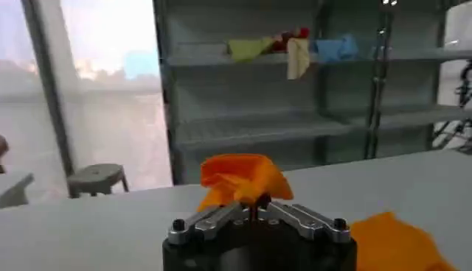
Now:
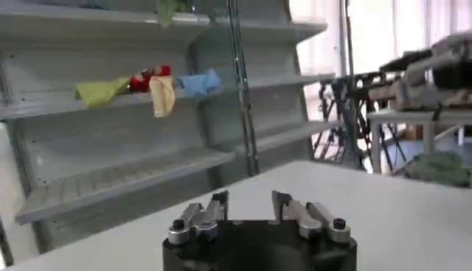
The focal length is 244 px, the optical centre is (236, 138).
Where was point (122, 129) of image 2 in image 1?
[247, 84]
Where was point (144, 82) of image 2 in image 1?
[282, 43]
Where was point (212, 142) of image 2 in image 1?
[325, 110]
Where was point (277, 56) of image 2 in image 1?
[420, 22]
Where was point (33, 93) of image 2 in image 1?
[185, 44]
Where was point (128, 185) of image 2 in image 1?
[254, 136]
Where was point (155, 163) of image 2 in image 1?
[271, 120]
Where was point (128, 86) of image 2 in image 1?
[269, 46]
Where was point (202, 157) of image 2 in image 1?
[317, 124]
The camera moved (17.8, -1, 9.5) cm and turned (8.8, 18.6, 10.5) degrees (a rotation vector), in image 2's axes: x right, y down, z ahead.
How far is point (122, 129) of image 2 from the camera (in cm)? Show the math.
In image 1: (247, 84)
Lens distortion: small
Without the rotation = (247, 84) rotated by (-8.8, -18.6, -10.5) degrees = (160, 127)
Parallax in x = 160 - 122 = 38 px
Pixels from centre = 160 - 236 = -76 px
Depth = (focal length · move right - pixels from centre · move ahead) / parallax = (244 · 17.8 - (-76) · 9.5) / 38 = (4343.2 - (-722)) / 38 = 5065.2 / 38 = 133.3 cm
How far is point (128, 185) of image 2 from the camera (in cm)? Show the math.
In image 1: (254, 136)
Lens distortion: small
Without the rotation = (254, 136) rotated by (-8.8, -18.6, -10.5) degrees = (176, 178)
Parallax in x = 176 - 128 = 48 px
Pixels from centre = 176 - 236 = -60 px
Depth = (focal length · move right - pixels from centre · move ahead) / parallax = (244 · 17.8 - (-60) · 9.5) / 48 = (4343.2 - (-570)) / 48 = 4913.2 / 48 = 102.4 cm
